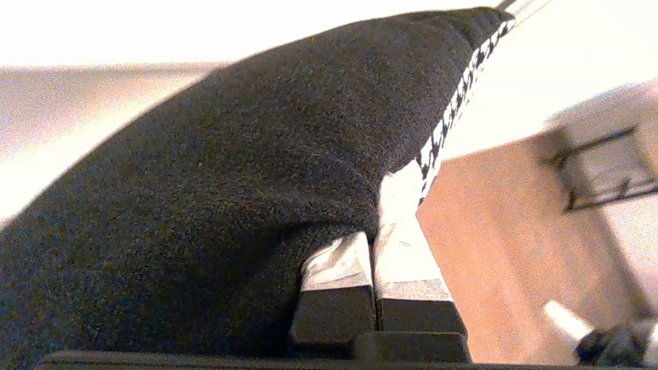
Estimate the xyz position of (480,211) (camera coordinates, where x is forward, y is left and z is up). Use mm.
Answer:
(1512, -685, -109)

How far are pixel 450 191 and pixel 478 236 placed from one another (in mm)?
229

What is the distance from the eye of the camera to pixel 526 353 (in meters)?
1.31

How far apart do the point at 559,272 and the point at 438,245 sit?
761mm

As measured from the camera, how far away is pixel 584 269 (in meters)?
1.71

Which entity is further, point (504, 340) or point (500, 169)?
point (500, 169)

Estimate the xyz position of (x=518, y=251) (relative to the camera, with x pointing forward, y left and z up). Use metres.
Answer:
(1.527, -0.870, -0.290)

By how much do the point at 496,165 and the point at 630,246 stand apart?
974 millimetres

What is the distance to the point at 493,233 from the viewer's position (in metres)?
1.50

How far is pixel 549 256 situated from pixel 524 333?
1.530 feet

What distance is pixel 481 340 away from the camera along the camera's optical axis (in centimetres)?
122.1

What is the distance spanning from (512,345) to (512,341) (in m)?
0.02

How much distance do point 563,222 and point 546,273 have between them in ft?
1.23

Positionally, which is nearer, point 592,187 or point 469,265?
point 469,265

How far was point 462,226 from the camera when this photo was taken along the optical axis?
1.43 meters

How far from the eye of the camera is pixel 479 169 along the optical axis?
1610mm

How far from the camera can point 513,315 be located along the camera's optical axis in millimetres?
1349

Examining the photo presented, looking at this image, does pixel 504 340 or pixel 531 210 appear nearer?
pixel 504 340

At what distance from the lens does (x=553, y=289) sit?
5.048ft

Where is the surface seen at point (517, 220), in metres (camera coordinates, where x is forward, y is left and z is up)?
(1.606, -0.910, -0.158)

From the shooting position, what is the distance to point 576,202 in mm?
1863
